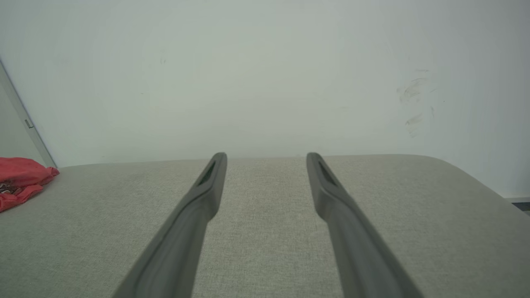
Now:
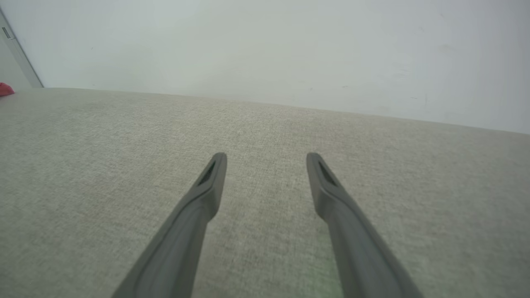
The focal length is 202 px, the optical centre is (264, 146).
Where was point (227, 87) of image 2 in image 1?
[213, 147]
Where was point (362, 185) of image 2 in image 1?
[284, 193]
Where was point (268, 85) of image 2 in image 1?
[241, 142]
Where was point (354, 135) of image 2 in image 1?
[285, 171]
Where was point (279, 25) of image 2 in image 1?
[242, 107]
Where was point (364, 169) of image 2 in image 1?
[286, 187]
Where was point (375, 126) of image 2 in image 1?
[298, 165]
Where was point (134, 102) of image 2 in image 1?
[160, 169]
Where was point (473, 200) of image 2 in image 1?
hidden
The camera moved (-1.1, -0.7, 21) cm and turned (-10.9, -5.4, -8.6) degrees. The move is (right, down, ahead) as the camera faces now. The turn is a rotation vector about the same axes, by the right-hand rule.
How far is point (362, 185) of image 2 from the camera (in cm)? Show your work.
Same point in image 1: (284, 193)
Lens distortion: small
Without the rotation = (284, 193) rotated by (10.9, 5.4, 8.6) degrees = (298, 158)
Disparity in x = 298 − 362 = -64 px
Pixels from centre = 298 − 264 = 34 px
Depth = (focal length × move right − pixels from centre × move ahead) ÷ disparity = (202 × (-1.1) − 34 × 21) ÷ (-64) = (-222.2 − 714) ÷ (-64) = -936.2 ÷ (-64) = 14.6 cm
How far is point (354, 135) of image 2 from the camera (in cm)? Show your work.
Same point in image 1: (285, 171)
Lens distortion: small
Without the rotation = (285, 171) rotated by (10.9, 5.4, 8.6) degrees = (303, 137)
Disparity in x = 303 − 354 = -51 px
Pixels from centre = 303 − 264 = 39 px
Depth = (focal length × move right − pixels from centre × move ahead) ÷ disparity = (202 × (-1.1) − 39 × 21) ÷ (-51) = (-222.2 − 819) ÷ (-51) = -1041.2 ÷ (-51) = 20.4 cm
